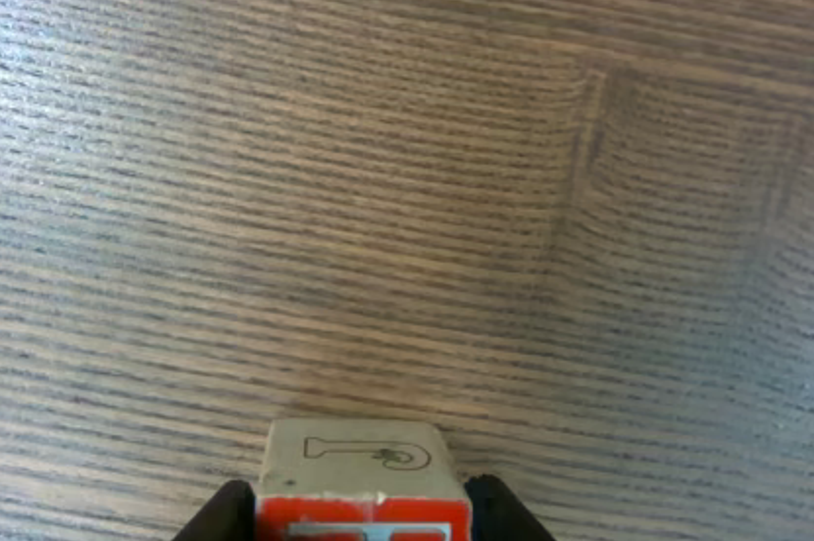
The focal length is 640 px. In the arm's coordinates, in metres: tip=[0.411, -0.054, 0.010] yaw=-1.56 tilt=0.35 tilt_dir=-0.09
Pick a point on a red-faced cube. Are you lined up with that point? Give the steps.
Red-faced cube: at (365, 508)
Going straight down, the gripper lands at: (358, 513)
Error right in the image ~ 0.000 m
Error up in the image ~ 0.007 m
Image right, in the arm's axes = (cos(yaw), sin(yaw)) = (cos(-1.56), sin(-1.56)) = (0.011, -1.000)
Image up, in the arm's axes = (-sin(yaw), cos(yaw)) = (1.000, 0.011)
Move = error right * image right + error up * image up = 0.000 * (0.011, -1.000) + 0.007 * (1.000, 0.011) = (0.007, 0.000) m
Goal = tip + move = (0.411, -0.054) + (0.007, 0.000) = (0.418, -0.054) m
Distance to move = sqrt(0.007**2 + 0.000**2) = 0.007 m
Lined up (within 0.02 m)? 0.007 < 0.02, so yes
